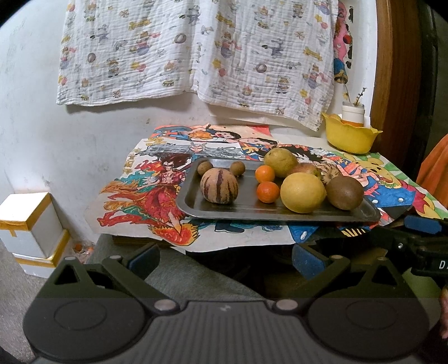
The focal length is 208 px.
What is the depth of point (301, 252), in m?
0.117
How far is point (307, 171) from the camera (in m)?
0.293
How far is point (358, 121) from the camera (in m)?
0.534
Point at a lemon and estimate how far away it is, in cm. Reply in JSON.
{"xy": [303, 192], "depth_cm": 25.1}
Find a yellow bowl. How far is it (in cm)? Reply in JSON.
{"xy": [350, 135], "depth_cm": 53.6}
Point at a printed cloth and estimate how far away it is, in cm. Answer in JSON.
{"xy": [196, 56], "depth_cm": 52.3}
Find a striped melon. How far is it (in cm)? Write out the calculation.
Position in the image: (219, 185)
Endpoints: (200, 184), (237, 187)
Size in the image = sqrt((237 - 200)**2 + (187 - 184)**2) = 37 px
Actual size ~ 5.1 cm
Depth = focal length * actual size / size in the image = 208 * 5.1 / 37 = 28.7 cm
